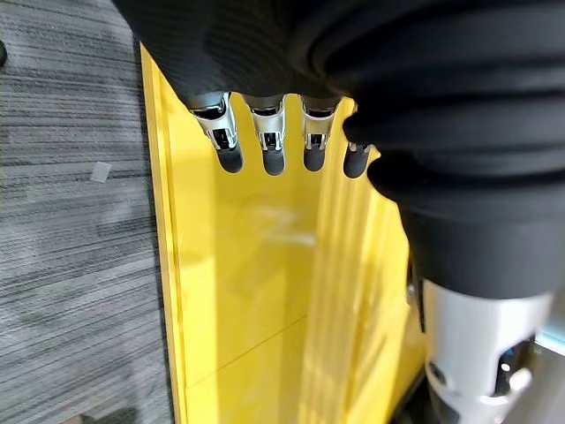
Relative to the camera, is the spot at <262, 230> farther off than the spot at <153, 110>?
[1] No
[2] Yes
[2] Yes
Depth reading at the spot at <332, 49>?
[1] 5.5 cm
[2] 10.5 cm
[1] 5.5 cm
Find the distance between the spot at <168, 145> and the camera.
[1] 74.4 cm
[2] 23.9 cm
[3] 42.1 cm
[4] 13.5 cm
[3] 42.1 cm
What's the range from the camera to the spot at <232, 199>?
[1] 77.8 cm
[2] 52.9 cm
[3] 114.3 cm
[2] 52.9 cm
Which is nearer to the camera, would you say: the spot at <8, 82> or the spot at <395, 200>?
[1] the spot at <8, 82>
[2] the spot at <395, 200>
[2] the spot at <395, 200>
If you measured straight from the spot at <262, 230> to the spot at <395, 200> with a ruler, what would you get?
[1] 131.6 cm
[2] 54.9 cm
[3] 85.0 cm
[2] 54.9 cm
